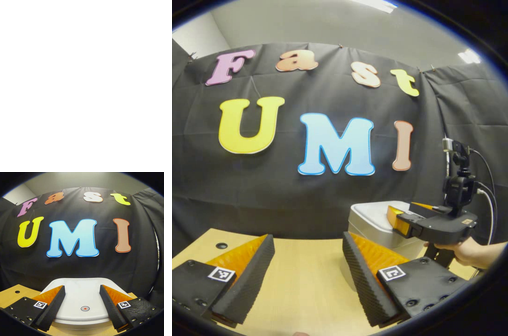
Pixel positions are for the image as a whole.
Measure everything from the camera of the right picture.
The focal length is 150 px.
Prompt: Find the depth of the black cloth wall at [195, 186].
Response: 46.7 cm.

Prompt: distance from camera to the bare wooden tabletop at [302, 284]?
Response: 33.4 cm.

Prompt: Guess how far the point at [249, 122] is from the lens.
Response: 56.5 cm.

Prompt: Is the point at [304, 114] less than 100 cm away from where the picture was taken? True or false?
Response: True.

